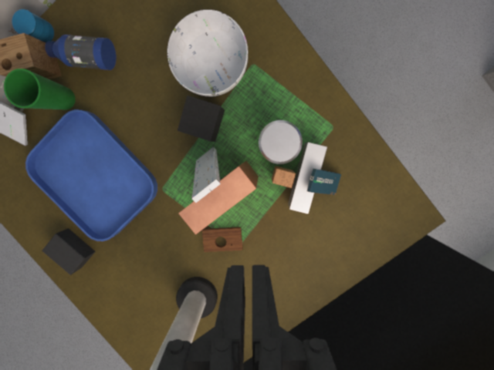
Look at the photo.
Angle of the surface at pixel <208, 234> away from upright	90 degrees
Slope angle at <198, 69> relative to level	0 degrees
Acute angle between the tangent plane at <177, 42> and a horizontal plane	81 degrees
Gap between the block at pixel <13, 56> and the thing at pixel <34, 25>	0.8 cm
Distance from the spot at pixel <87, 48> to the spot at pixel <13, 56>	13.4 cm
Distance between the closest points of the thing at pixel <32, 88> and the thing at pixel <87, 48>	4.0 cm
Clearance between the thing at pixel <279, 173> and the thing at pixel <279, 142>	1.1 cm
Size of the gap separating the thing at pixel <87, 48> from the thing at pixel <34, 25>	2.1 cm
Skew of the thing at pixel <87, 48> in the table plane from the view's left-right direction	6 degrees
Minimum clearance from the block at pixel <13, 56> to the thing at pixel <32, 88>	1.5 cm
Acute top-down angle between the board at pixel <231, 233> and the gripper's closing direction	3 degrees
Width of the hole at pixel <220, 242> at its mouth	2.5 cm
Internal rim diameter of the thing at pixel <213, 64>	14.3 cm
